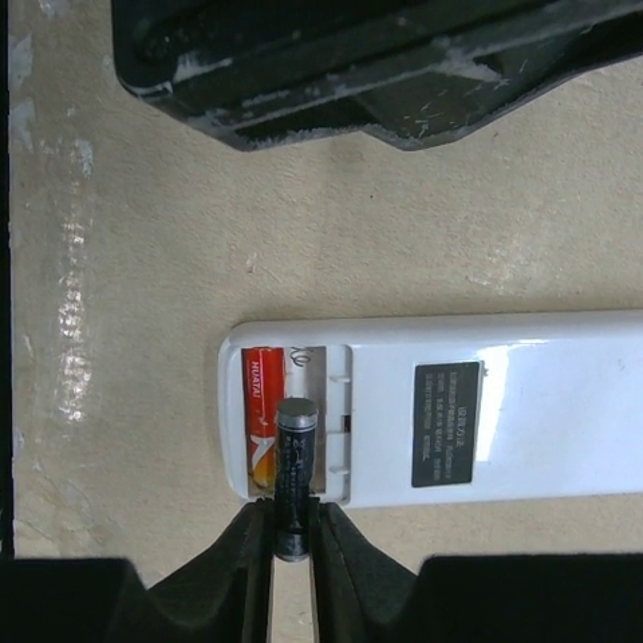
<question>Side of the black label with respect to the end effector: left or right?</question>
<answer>Right.</answer>
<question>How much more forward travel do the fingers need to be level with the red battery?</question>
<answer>1.6 cm.</answer>
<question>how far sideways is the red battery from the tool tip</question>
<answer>Left 0.9 cm.</answer>
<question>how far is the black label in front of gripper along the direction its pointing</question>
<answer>1.2 cm.</answer>
